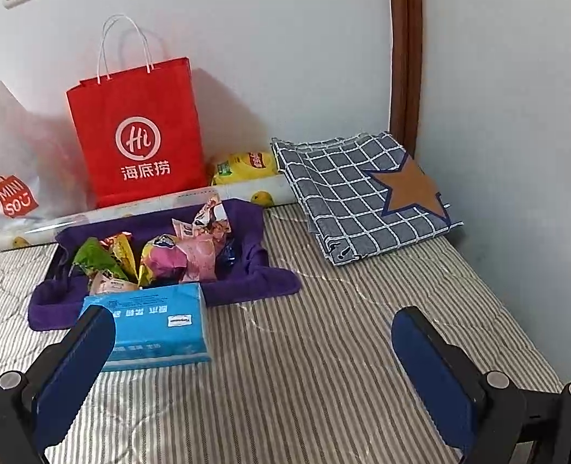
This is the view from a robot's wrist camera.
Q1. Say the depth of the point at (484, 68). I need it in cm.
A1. Depth: 46.4 cm.

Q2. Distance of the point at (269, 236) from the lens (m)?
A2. 0.561 m or so.

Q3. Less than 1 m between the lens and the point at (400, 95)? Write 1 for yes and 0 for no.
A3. 1

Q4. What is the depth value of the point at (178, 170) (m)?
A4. 0.596 m from the camera.

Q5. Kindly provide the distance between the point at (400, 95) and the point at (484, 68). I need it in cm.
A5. roughly 25.5 cm

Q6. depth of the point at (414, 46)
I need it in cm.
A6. About 61.9 cm.

